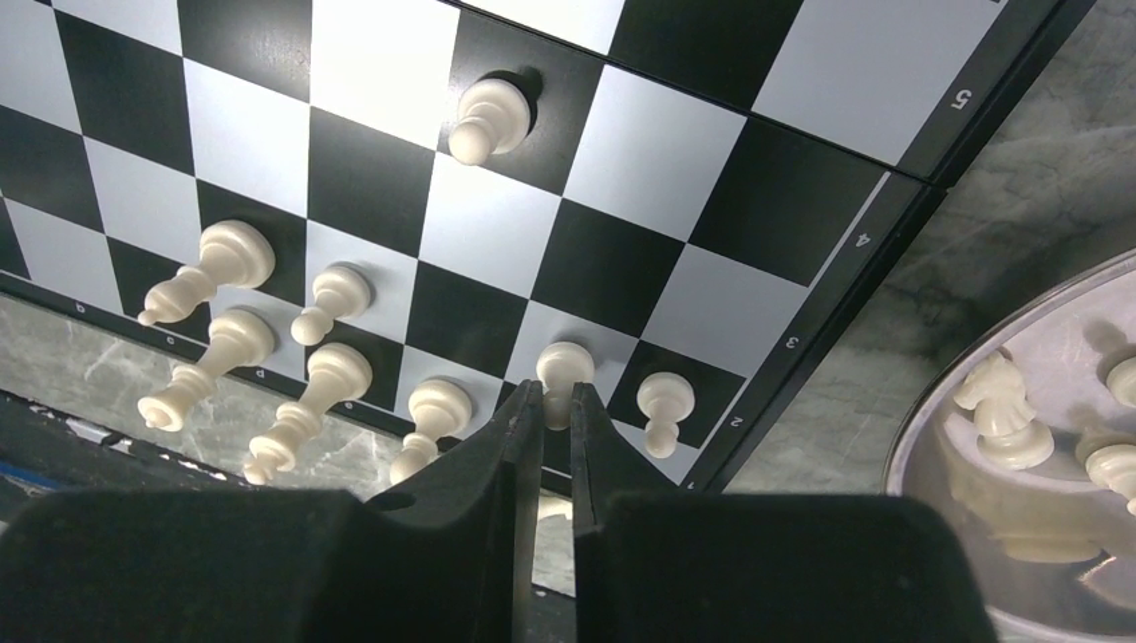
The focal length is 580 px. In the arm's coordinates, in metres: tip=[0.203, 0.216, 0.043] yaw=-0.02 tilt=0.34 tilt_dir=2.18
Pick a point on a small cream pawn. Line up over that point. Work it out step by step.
Small cream pawn: at (563, 366)
Spot straight below the gripper: (567, 359)
Error right in the image ~ 0.000 m
Error up in the image ~ -0.001 m
Image right, in the arm's axes = (cos(yaw), sin(yaw)) = (cos(-0.02), sin(-0.02)) = (1.000, -0.020)
Image up, in the arm's axes = (-sin(yaw), cos(yaw)) = (0.020, 1.000)
Move = error right * image right + error up * image up = 0.000 * (1.000, -0.020) + (-0.001) * (0.020, 1.000) = (0.000, -0.001) m
Goal = tip + move = (0.203, 0.216) + (0.000, -0.001) = (0.203, 0.215) m
Length of the move = sqrt(0.000**2 + (-0.001)**2) = 0.001 m
Lined up already (within 0.02 m)? 0.001 < 0.02, so yes
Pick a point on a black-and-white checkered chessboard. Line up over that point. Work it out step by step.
Black-and-white checkered chessboard: at (645, 302)
Spot straight below the gripper: (567, 359)
Error right in the image ~ 0.020 m
Error up in the image ~ 0.018 m
Image right, in the arm's axes = (cos(yaw), sin(yaw)) = (cos(-0.02), sin(-0.02)) = (1.000, -0.020)
Image up, in the arm's axes = (-sin(yaw), cos(yaw)) = (0.020, 1.000)
Move = error right * image right + error up * image up = 0.020 * (1.000, -0.020) + 0.018 * (0.020, 1.000) = (0.020, 0.018) m
Goal = tip + move = (0.203, 0.216) + (0.020, 0.018) = (0.223, 0.234) m
Length of the move = sqrt(0.020**2 + 0.018**2) = 0.027 m
Lined up already (within 0.02 m)? 0.027 >= 0.02, so no
